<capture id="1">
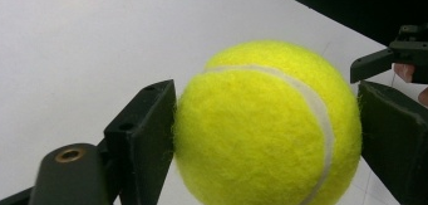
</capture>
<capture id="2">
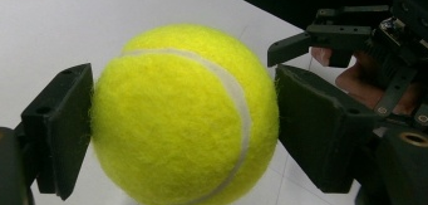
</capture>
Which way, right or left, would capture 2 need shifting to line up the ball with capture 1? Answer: right
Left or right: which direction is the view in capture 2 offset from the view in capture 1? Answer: right
